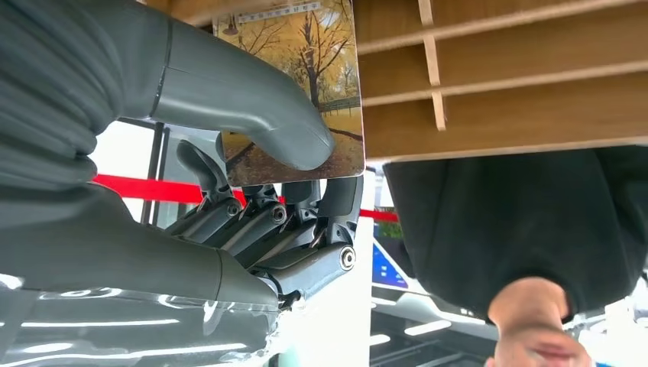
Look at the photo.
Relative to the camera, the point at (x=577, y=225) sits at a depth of 51.8 cm.
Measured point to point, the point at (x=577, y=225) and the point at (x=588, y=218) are 2.0 cm apart.
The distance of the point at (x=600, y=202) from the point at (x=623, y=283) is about 12.7 cm.
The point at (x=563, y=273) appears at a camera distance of 51.4 cm.
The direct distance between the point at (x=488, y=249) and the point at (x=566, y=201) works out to 14.2 cm.
